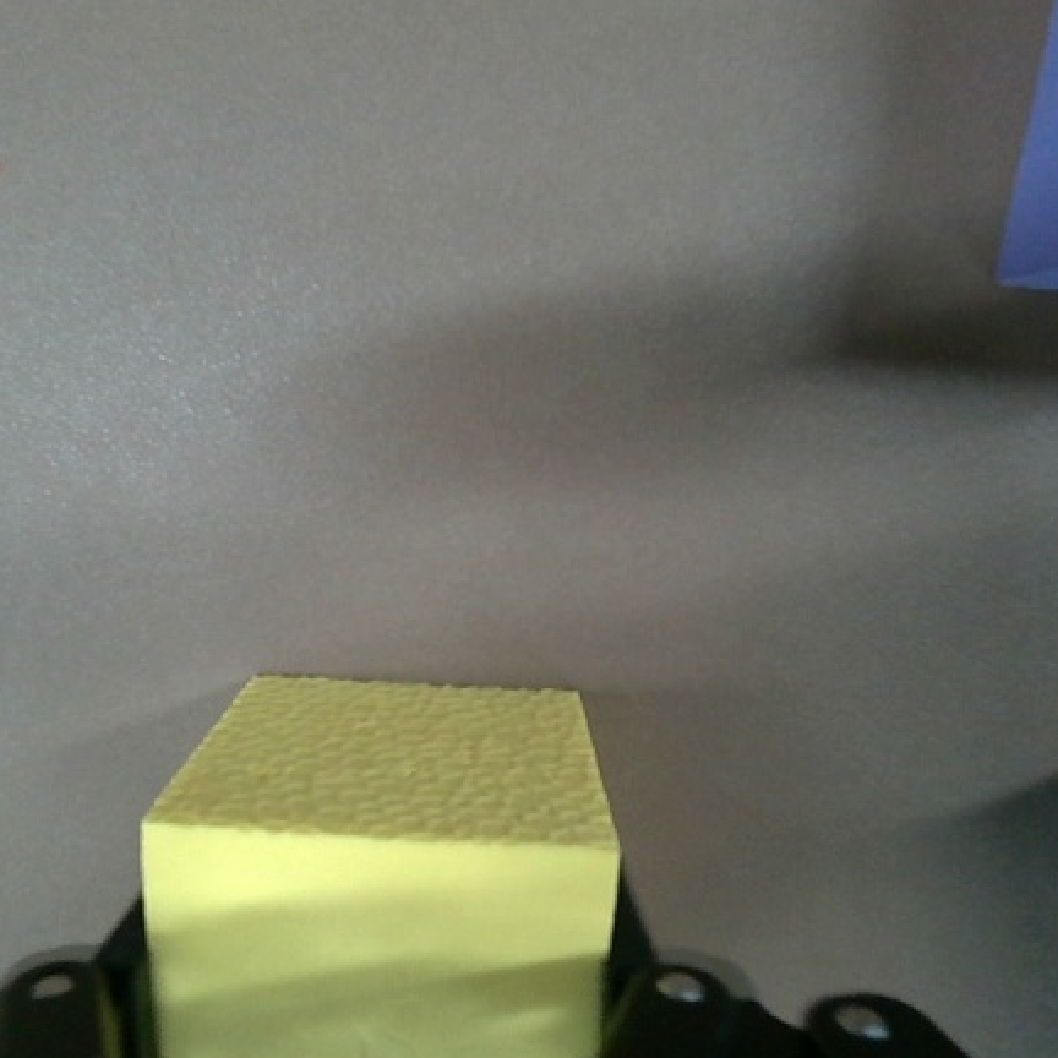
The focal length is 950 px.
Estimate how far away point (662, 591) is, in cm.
16.9
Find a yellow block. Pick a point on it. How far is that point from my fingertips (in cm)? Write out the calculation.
Where the fingertips would meet: at (391, 930), depth ≈ 16.4 cm
Yellow block: at (380, 860), depth ≈ 11.9 cm
Forward = object depth - fingertip depth = 11.9 - 16.4 = -4.5 cm
Right of the fingertips ≈ 0.2 cm
Down from the fingertips ≈ -2.6 cm
Distance = √(forward² + right² + down²) = √((-4.5)² + 0.2² + (-2.6)²) = 5.2 cm
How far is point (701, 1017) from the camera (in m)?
0.108
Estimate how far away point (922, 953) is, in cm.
18.1
